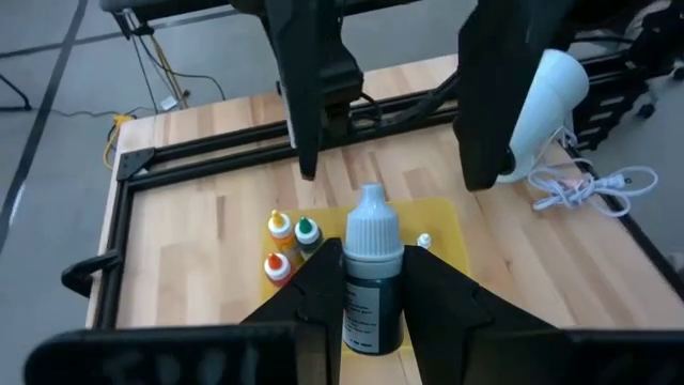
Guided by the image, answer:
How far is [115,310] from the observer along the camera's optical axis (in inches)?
18.59

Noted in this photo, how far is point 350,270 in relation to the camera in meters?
0.094

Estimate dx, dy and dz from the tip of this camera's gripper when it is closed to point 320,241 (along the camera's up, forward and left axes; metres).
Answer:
(-0.037, 0.321, 0.041)

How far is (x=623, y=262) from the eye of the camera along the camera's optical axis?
46.4 cm

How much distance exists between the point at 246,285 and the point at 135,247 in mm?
194

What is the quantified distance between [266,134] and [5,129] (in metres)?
2.258

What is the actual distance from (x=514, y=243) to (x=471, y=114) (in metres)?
0.442

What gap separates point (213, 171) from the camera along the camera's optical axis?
1.941 feet

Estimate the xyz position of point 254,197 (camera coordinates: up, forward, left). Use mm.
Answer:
(-2, 563, 147)

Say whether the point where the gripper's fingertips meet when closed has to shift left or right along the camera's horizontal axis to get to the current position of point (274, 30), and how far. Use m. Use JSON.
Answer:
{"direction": "left", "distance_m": 0.029}

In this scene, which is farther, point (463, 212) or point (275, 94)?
point (275, 94)

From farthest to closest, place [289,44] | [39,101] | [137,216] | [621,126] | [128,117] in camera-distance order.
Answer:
[39,101] > [128,117] > [621,126] > [137,216] > [289,44]

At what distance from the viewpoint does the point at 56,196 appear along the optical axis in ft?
5.519

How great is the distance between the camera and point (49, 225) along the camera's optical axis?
1.595 metres

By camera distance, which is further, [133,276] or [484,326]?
[133,276]

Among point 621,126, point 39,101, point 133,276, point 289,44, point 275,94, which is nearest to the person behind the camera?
point 289,44

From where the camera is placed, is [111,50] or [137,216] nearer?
[137,216]

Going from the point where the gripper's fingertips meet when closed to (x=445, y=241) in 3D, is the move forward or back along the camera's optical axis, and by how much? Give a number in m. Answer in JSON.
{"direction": "forward", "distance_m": 0.386}

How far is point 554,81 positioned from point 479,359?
19.03 inches

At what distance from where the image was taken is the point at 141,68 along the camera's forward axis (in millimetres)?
2183

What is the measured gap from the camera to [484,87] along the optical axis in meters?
0.103

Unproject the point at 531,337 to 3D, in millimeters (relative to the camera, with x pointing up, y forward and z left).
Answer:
(-19, 47, -25)

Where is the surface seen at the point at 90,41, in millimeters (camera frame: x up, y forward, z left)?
(1079, 2390, 1778)

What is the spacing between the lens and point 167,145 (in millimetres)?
621

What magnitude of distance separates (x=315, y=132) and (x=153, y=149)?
616mm

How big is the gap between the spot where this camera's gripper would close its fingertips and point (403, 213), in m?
0.419

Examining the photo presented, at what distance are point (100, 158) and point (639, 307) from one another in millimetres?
2170
